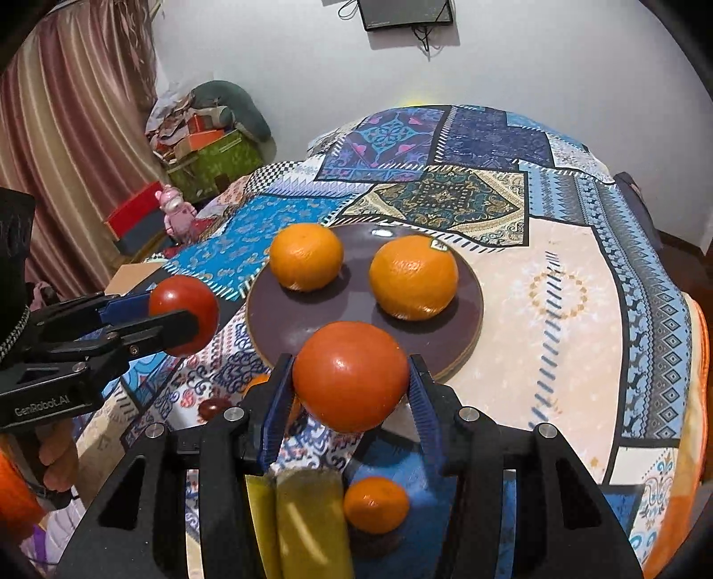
Would you say the plate at <468, 312> or the bananas at <308, 526> is farther from the camera?
=> the plate
Is point <369, 173> nearer to the point the photo was taken from than the oranges at <412, 276>? Answer yes or no.
=> no
So is point <335, 396> further from the camera than 0.14 meters, would you say? Answer yes or no.
=> no
need distance the oranges at <412, 276> to the bananas at <308, 526>
Measure in meters.
=> 0.164 meters
distance from camera to point <512, 133>? Measure in meters.
=> 0.388 meters
